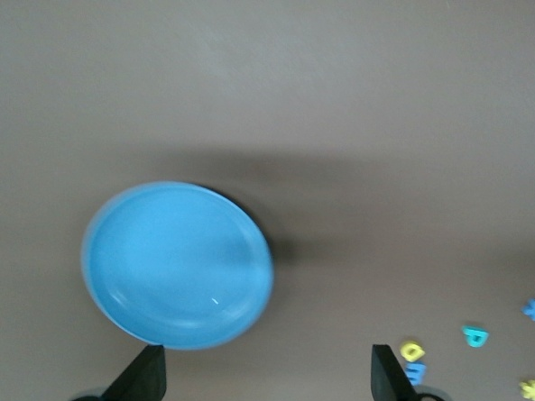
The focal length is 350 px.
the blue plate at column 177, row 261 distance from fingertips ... 0.26 metres
